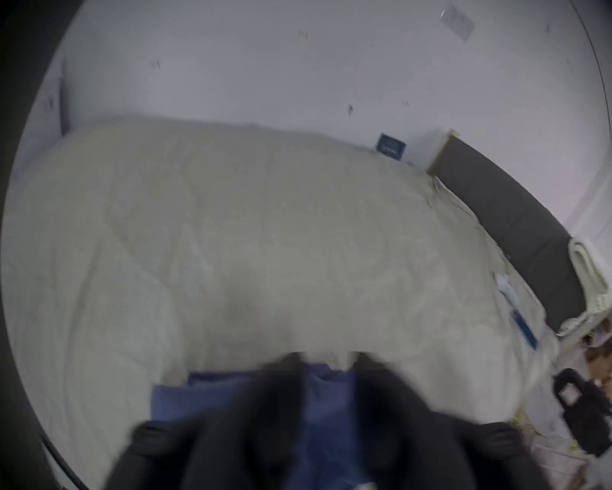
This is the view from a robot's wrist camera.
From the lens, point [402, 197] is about 27.6 inches away.
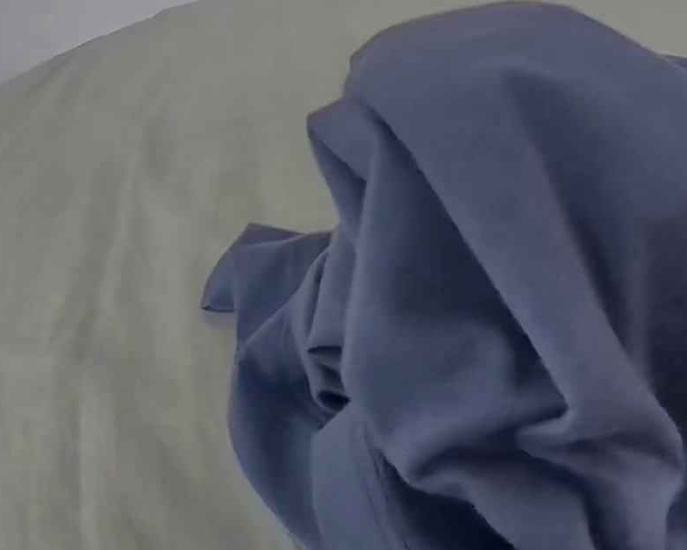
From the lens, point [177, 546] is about 4.7 inches away.
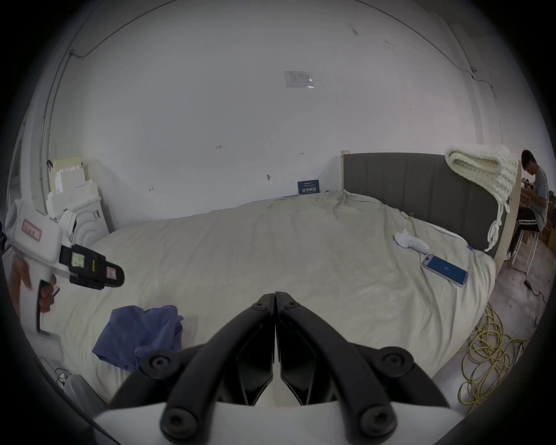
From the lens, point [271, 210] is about 37.5 inches away.
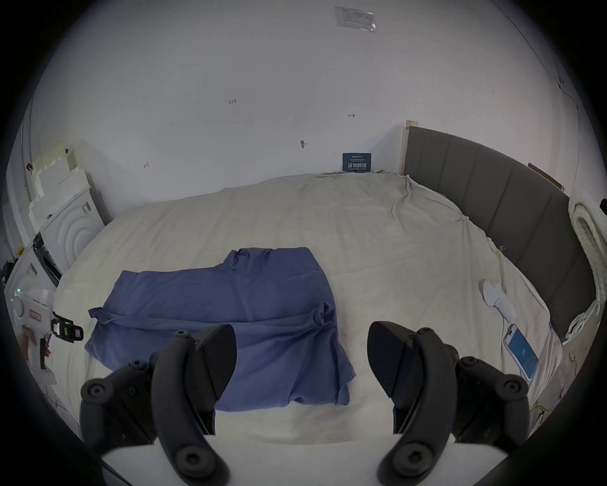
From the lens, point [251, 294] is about 13.2 inches away.
